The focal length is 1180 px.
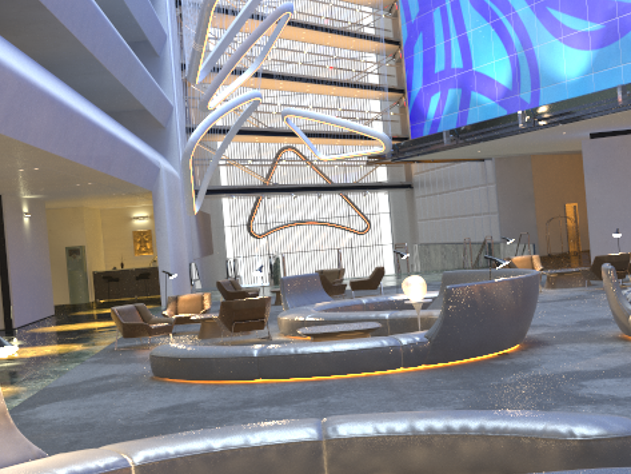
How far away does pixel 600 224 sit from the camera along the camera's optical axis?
36938mm

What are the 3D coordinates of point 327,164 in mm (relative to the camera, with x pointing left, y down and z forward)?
(-561, -3456, 56861)

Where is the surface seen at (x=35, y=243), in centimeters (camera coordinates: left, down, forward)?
(795, 19, 3322)

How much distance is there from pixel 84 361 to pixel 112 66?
10.7 meters

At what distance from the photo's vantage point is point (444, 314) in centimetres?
1442

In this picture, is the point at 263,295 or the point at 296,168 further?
the point at 296,168

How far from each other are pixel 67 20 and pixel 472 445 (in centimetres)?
1592

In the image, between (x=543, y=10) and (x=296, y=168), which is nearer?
(x=543, y=10)

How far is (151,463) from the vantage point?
7820mm

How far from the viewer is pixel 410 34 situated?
44.5m

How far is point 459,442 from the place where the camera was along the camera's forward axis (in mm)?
7959

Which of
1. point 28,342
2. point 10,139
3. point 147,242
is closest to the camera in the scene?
point 10,139

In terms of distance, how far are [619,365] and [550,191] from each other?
126 ft

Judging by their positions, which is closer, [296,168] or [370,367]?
[370,367]

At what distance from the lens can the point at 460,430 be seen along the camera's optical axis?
314 inches

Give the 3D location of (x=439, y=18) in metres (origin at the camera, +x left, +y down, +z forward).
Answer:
(-4.37, -7.74, 42.10)

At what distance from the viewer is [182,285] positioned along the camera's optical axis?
38999 millimetres

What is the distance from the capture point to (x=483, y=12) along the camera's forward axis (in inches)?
1536

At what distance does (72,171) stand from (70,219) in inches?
734

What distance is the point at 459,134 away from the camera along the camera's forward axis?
37930 mm

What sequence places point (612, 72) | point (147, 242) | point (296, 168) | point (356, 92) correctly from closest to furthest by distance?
point (612, 72) < point (147, 242) < point (296, 168) < point (356, 92)

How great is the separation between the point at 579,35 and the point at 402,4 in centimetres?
1230

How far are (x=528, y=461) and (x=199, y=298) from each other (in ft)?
54.1
